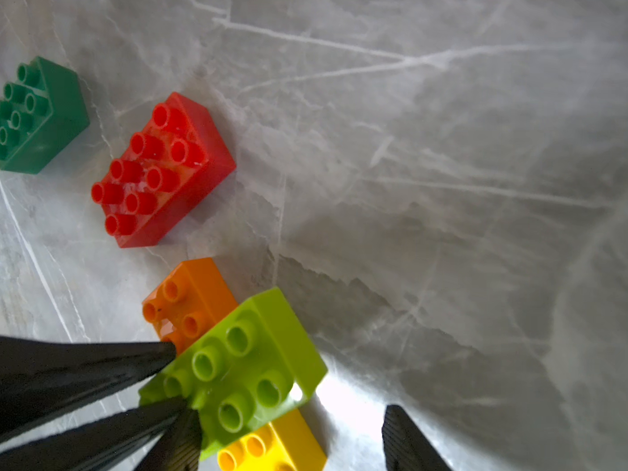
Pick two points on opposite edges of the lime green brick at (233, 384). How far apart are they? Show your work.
Physical span ≈ 3.1 cm
Edges: (203, 336), (260, 426)
Span in pixels = √((260 - 203)² + (426 - 336)²) = 107 px
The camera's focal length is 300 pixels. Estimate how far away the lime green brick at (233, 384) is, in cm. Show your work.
Depth = focal length · physical span / span in pixels = 300 · 3.1 / 107 = 8.7 cm
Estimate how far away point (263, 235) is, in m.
0.13
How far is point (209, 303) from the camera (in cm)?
12.3
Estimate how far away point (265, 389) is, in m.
0.09
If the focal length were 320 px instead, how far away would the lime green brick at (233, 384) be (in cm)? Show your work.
Depth = focal length · physical span / span in pixels = 320 · 3.1 / 107 = 9.3 cm
